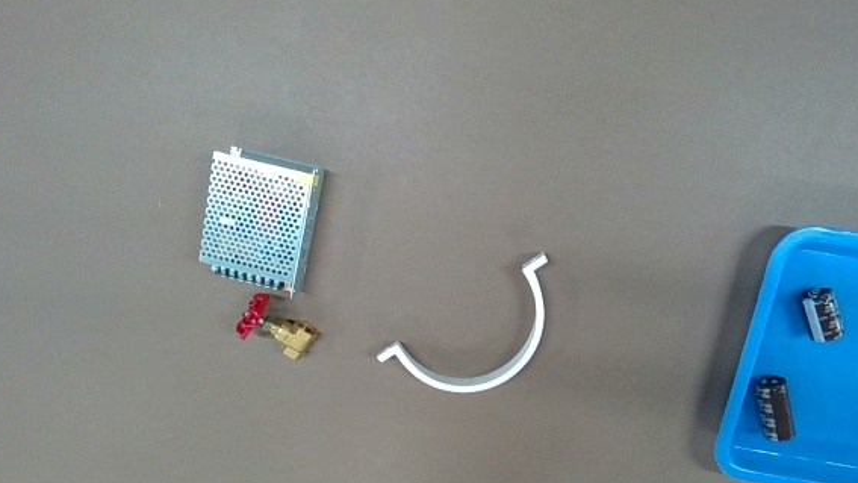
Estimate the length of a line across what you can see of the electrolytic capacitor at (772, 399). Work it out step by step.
Physical size ≈ 6.8 cm
Endpoints: (768, 376), (780, 440)
Apparent size = sqrt((780 - 768)^2 + (440 - 376)^2) = 65 px
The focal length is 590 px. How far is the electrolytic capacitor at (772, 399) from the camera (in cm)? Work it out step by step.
Depth = focal length * physical size / apparent size = 590 * 6.8 / 65 = 61.7 cm
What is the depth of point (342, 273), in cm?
61.0
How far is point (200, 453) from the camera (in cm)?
66.8
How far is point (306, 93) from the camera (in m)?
0.572
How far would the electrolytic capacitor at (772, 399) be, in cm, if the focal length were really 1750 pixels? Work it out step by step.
Depth = focal length * physical size / apparent size = 1750 * 6.8 / 65 = 183.1 cm
